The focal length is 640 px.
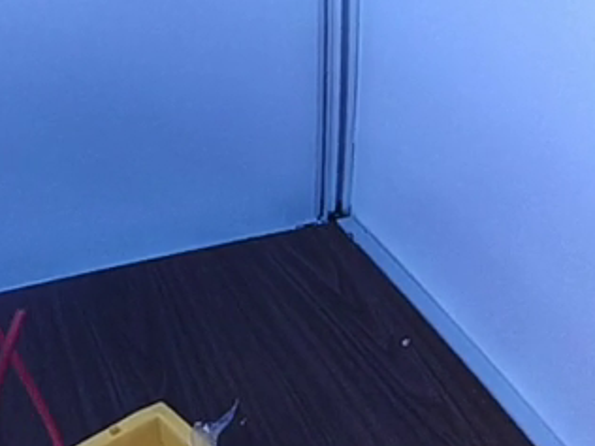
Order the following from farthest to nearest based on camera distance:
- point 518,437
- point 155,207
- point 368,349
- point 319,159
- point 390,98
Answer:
point 319,159 → point 155,207 → point 390,98 → point 368,349 → point 518,437

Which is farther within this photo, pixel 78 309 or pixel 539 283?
pixel 78 309

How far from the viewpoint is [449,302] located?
1.883ft

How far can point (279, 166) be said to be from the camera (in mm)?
705

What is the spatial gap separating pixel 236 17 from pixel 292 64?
3.22 inches

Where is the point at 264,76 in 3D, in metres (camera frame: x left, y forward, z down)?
(0.032, 0.648, -0.151)

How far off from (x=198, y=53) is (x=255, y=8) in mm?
72

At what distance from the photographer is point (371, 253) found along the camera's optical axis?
0.655 m

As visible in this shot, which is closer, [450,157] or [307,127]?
[450,157]

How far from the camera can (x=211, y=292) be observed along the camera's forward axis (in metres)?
0.572

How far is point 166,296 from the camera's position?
567mm

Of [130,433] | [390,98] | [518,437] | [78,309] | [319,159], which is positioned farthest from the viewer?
[319,159]

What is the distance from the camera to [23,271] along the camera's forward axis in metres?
0.630

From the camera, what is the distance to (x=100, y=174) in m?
0.620

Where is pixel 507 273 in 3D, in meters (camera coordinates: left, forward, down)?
(-0.167, 0.490, 0.037)

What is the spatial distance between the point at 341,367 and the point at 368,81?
0.989 feet

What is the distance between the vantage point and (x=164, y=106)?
61.7cm

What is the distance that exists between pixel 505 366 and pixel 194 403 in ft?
0.838

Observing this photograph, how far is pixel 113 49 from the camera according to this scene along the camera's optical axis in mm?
570

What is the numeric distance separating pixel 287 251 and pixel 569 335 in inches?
11.75

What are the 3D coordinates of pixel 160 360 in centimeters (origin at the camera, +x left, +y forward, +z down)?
(10.8, 49.2, 10.9)

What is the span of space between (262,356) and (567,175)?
10.64 inches

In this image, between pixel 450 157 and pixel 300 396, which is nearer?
pixel 300 396
